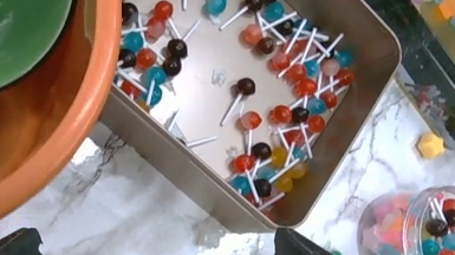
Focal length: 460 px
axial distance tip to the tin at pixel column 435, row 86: 23.1 cm
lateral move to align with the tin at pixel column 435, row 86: right: 23.1 cm
